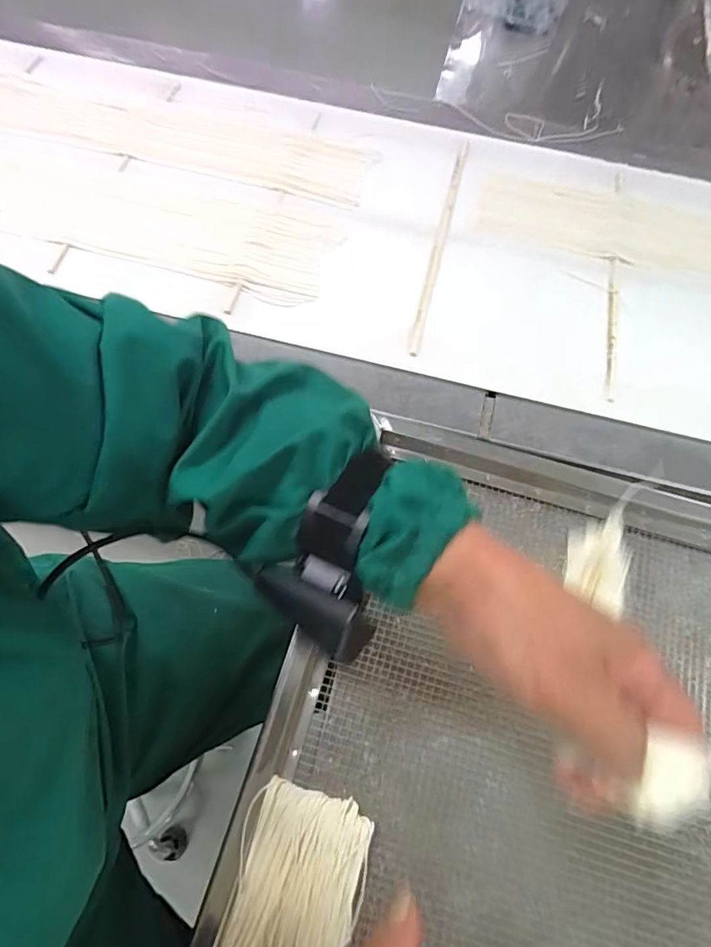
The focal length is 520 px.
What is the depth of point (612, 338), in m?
0.560
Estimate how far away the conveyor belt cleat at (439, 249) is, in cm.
60.8
